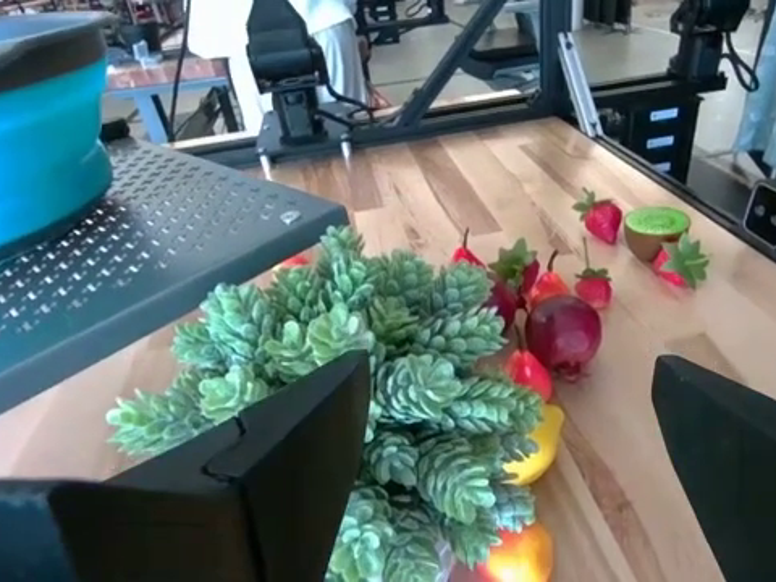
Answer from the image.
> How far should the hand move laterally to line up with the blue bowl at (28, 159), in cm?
18.7 cm to the left to line up with the blue bowl at (28, 159).
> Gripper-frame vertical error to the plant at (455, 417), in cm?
The gripper's vertical error to the plant at (455, 417), expressed in its own frame, is 4.3 cm down.
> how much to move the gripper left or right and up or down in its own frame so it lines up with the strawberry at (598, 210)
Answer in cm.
To line the gripper up with the strawberry at (598, 210) in its own frame, it should move 10.7 cm to the right and 3.3 cm down.
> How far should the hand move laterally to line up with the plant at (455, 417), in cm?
1.4 cm to the left to line up with the plant at (455, 417).
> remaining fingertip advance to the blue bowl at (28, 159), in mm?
Estimated 118 mm.
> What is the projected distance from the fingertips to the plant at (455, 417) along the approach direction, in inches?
2.2 in in the pointing direction.
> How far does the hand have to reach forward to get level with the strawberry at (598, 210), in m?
Approx. 0.372 m.
